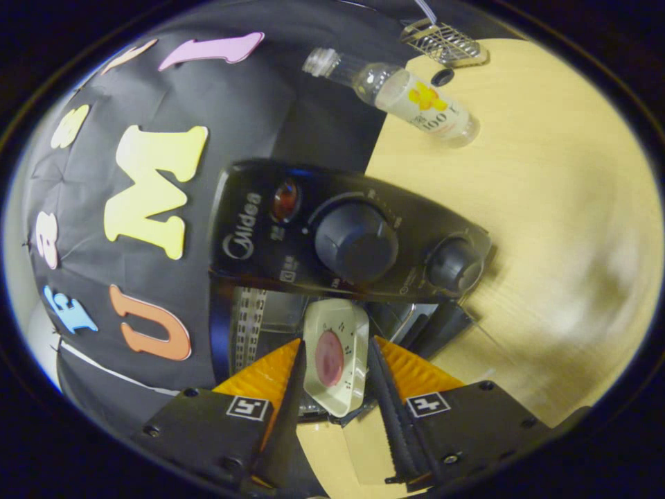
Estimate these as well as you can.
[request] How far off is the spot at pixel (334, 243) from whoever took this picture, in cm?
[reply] 8.1 cm.
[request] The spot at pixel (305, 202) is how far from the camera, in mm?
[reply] 83 mm.
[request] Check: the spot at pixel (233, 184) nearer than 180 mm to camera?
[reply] Yep.
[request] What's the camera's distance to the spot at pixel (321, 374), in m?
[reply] 0.219 m.
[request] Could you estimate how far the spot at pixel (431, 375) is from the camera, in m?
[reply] 0.086 m.
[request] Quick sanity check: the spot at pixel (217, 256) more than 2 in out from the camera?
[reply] Yep.
